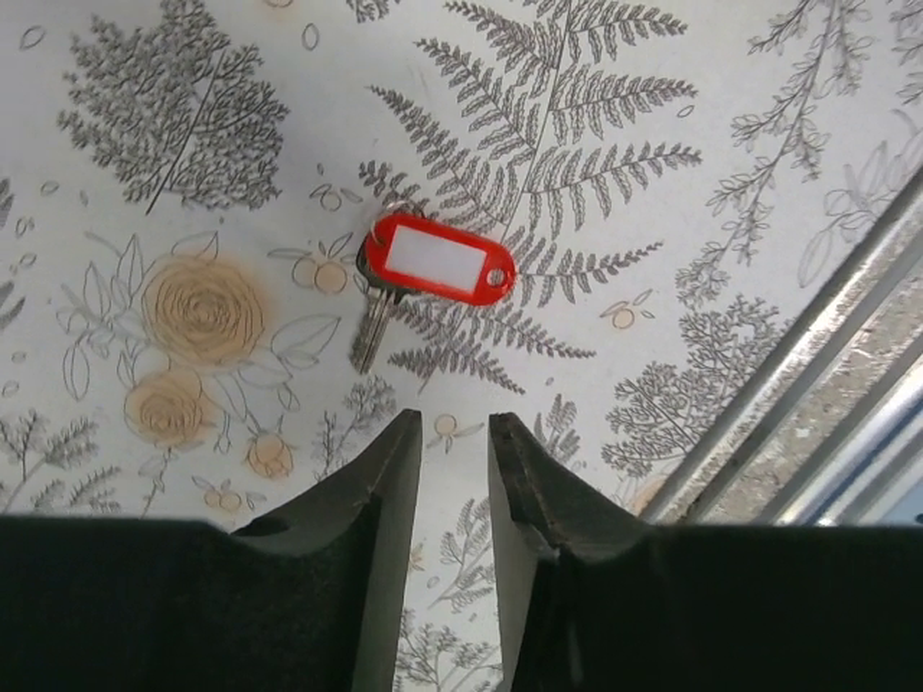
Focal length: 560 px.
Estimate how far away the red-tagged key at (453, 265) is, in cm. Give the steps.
True size ≈ 4.8 cm
Endpoints: (368, 238), (512, 284)
Size in the image = √((512 - 368)² + (284 - 238)²) = 151 px
Distance from the camera = focal length · true size / size in the image = 560 · 4.8 / 151 = 17.8 cm
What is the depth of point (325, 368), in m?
0.194
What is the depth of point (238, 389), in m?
0.195
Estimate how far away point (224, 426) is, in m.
0.200
